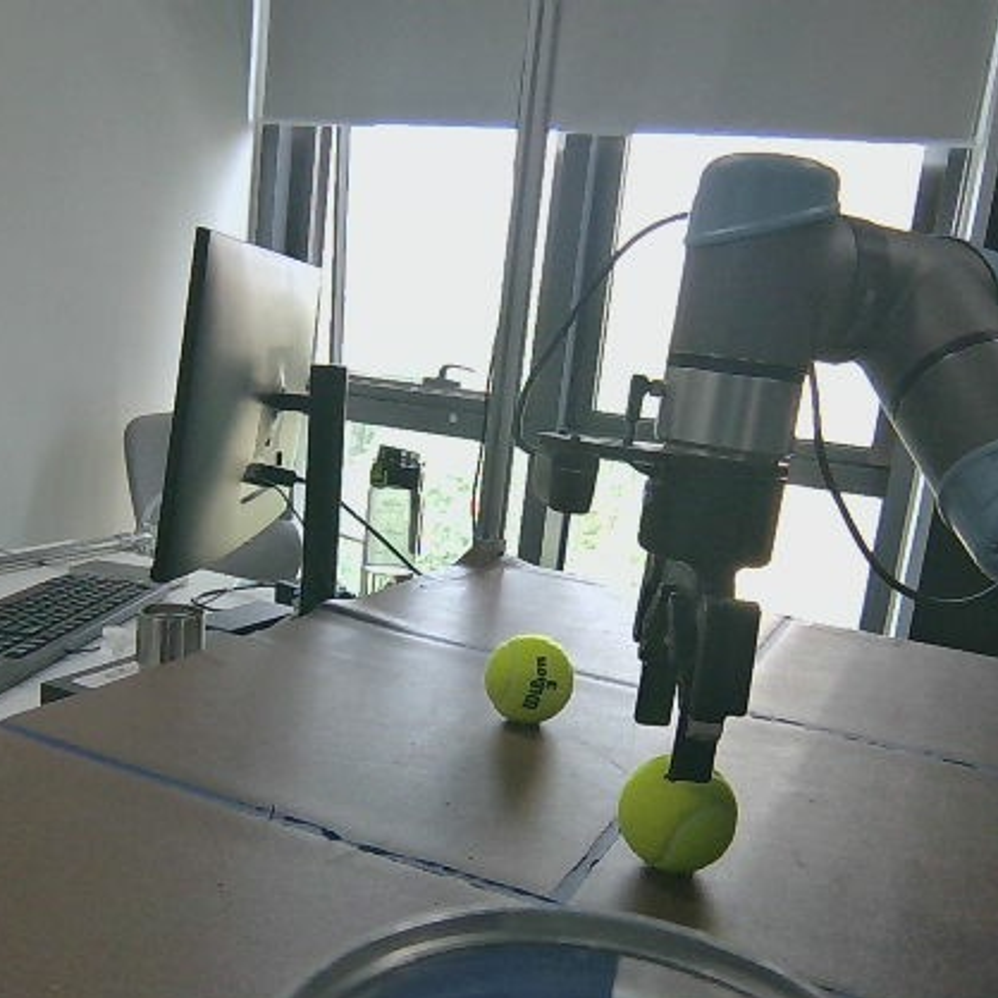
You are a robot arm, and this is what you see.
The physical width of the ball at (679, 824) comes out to 6.3 cm.
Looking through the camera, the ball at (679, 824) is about 60.7 cm away.
